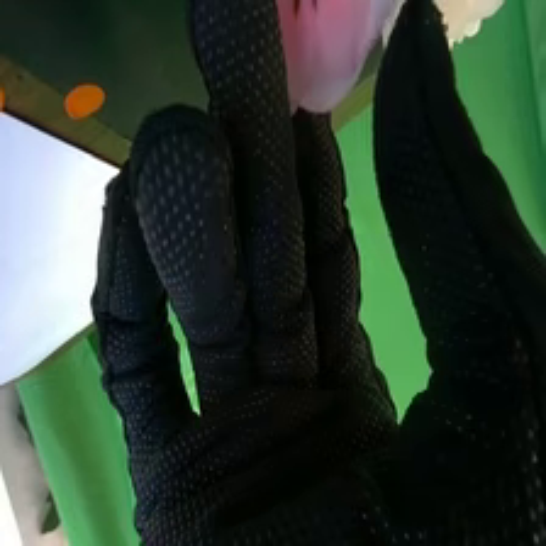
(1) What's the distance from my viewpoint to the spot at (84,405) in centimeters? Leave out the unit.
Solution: 85.4
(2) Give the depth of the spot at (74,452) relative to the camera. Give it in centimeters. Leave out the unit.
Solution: 85.1
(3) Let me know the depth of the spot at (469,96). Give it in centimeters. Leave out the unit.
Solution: 79.4
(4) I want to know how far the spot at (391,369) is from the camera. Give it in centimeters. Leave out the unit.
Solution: 81.1
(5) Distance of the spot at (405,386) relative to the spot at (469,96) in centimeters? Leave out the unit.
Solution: 51.2
